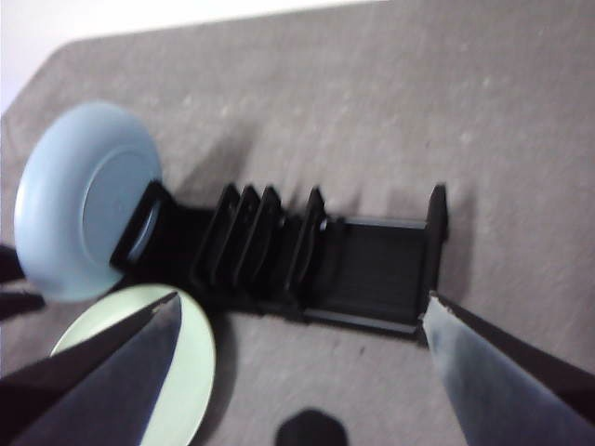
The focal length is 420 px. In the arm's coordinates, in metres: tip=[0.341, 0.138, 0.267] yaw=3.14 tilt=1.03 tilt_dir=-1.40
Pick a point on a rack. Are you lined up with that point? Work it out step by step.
Rack: pixel (308, 269)
Spot straight below the gripper: (391, 441)
Gap right in the image ~ -0.057 m
Gap up in the image ~ 0.143 m
Image right, in the arm's axes = (cos(yaw), sin(yaw)) = (cos(3.14), sin(3.14)) = (-1.000, 0.002)
Image up, in the arm's axes = (-sin(yaw), cos(yaw)) = (-0.002, -1.000)
Move = gap right * image right + gap up * image up = -0.057 * (-1.000, 0.002) + 0.143 * (-0.002, -1.000) = (0.057, -0.143) m
Goal = tip + move = (0.341, 0.138) + (0.057, -0.143) = (0.398, -0.005) m
Distance to move = sqrt(0.057**2 + (-0.143)**2) = 0.154 m
Lined up (within 0.02 m)? 0.154 >= 0.02, so no
